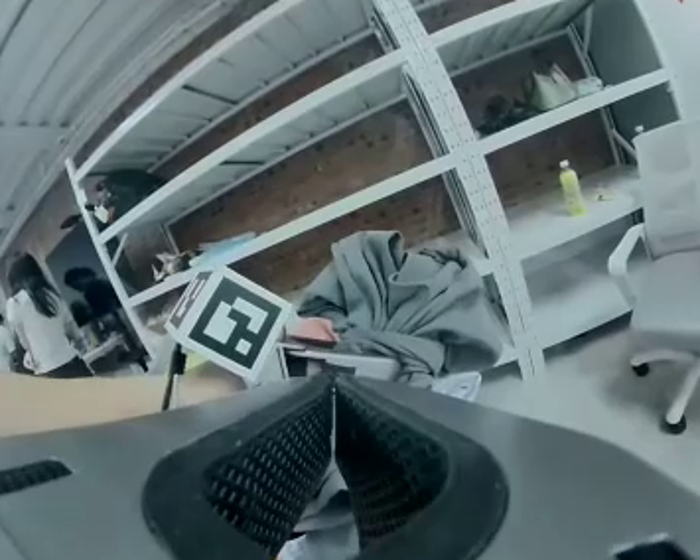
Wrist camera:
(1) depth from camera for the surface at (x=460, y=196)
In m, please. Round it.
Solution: 1.6
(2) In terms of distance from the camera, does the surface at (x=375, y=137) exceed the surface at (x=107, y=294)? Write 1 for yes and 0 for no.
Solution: 0
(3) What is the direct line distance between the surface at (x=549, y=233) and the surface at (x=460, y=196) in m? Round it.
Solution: 0.6
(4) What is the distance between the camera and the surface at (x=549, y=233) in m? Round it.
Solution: 1.0
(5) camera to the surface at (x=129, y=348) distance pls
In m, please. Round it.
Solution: 2.3
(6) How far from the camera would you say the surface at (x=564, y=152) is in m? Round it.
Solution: 1.4
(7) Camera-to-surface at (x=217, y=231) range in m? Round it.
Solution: 2.0
